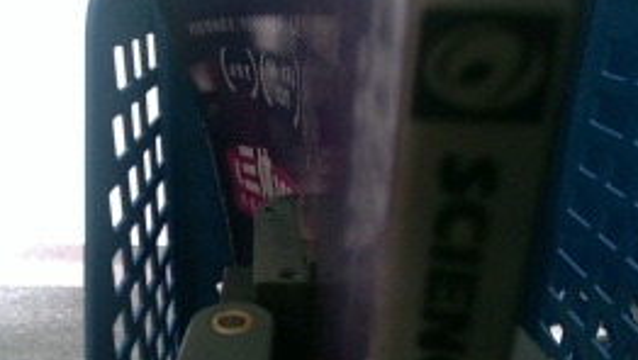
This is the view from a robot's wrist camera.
In this picture, how far from the camera is point x=13, y=254 in feet?
Answer:
Roughly 5.5ft.
camera to point x=1, y=273 distance pls
(Unit: feet)
Answer:
Roughly 5.2ft.
Checking: how far is point x=544, y=293 from my camera right now in feet?
Answer:
Roughly 0.8ft.
Say how far point x=1, y=273 is from point x=20, y=190. (Unit: feet)
Answer:
Roughly 0.9ft.
